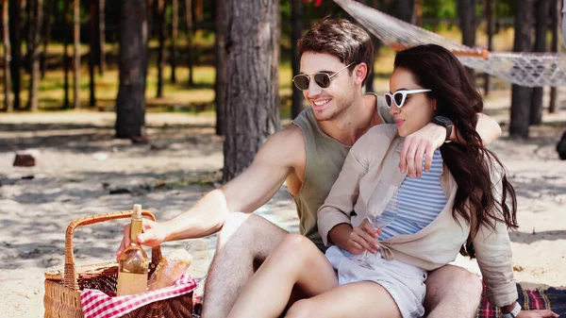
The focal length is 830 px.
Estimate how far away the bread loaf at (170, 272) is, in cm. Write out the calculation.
Edge pixels: (148, 290), (188, 252)
Actual span ≈ 18.0 cm
Span in the image = √((188 - 148)² + (290 - 252)²) = 55 px
Distance from the camera = focal length × actual span / span in the image = 830 × 18.0 / 55 = 271.6 cm
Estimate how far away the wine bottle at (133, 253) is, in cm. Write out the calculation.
Edge pixels: (136, 204), (131, 295)
Actual span ≈ 29.1 cm
Span in the image = √((136 - 131)² + (295 - 204)²) = 91 px
Distance from the camera = focal length × actual span / span in the image = 830 × 29.1 / 91 = 265.4 cm
